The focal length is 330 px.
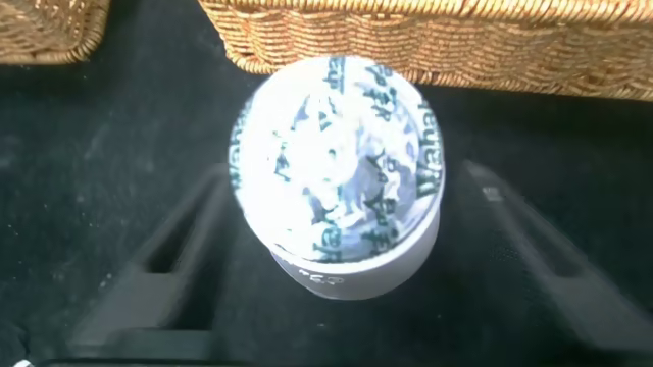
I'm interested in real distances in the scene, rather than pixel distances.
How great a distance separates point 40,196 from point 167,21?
141 mm

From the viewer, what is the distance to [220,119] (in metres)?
0.206

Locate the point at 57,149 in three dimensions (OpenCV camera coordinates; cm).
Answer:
(-17.5, -2.4, 21.6)

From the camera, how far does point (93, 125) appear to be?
216 millimetres

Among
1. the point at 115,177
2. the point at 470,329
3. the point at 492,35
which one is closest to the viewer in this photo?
the point at 492,35

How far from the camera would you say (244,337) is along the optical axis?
0.181 meters

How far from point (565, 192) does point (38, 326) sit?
31.0 centimetres

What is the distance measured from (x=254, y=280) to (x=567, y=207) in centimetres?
17.3

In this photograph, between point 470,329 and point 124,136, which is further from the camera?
point 124,136

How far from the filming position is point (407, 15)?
140 millimetres

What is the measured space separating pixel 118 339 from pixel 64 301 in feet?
0.583

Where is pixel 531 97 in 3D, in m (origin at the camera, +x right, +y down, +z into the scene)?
(0.117, -0.050, 0.185)

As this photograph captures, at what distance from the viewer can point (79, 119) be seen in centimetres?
21.8

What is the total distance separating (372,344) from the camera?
0.173 metres

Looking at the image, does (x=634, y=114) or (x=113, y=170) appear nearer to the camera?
(x=634, y=114)

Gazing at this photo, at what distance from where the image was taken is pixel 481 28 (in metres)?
0.143

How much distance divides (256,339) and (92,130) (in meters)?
0.170

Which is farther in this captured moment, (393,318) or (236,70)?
(236,70)

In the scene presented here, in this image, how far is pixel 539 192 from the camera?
176mm

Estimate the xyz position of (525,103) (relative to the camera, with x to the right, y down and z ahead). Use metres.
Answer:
(0.113, -0.047, 0.185)

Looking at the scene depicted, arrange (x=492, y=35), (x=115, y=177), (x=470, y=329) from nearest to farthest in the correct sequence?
(x=492, y=35)
(x=470, y=329)
(x=115, y=177)

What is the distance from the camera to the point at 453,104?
0.623 feet

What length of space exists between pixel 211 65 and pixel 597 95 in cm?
22.5
